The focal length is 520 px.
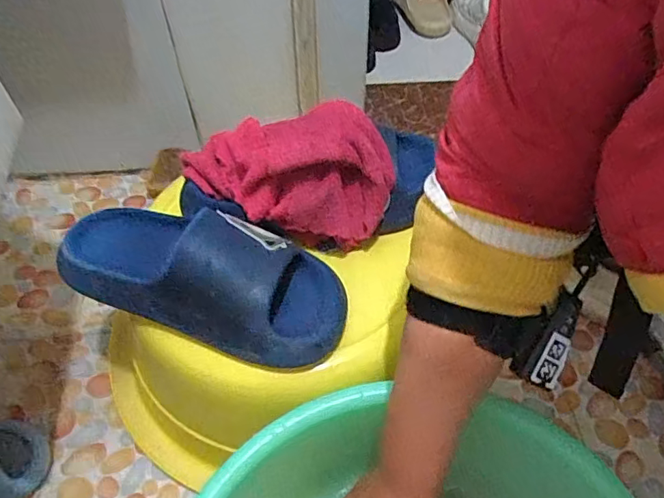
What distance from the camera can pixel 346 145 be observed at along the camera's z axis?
47.5 cm

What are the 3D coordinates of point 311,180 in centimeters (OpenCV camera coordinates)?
(-1.7, -6.3, 48.6)

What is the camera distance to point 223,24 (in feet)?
2.365

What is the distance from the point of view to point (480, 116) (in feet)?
0.956

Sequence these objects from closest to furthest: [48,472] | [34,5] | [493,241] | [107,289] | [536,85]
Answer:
[536,85]
[493,241]
[107,289]
[48,472]
[34,5]

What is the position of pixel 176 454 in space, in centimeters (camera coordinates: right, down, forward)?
(-16.8, 22.4, 56.1)

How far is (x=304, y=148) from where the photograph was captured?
0.466 meters

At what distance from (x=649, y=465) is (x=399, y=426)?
38.1cm

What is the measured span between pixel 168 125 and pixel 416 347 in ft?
2.246

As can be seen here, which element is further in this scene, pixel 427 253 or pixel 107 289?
pixel 107 289

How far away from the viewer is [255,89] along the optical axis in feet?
2.841

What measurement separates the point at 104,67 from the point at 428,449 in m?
0.673

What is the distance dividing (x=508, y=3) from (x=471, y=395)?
0.773ft

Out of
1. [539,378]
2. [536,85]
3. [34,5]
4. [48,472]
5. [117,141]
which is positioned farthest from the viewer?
[117,141]

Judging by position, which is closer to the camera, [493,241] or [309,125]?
[493,241]

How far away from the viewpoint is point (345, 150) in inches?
18.67

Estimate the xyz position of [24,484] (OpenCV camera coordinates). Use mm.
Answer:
(-309, 238, 527)

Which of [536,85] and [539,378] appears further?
[539,378]

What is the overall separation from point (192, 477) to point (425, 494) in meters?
0.299

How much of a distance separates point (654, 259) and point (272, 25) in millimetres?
639

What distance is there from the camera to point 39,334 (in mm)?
665

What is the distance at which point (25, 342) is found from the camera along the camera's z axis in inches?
25.93

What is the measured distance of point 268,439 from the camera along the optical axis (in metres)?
0.424
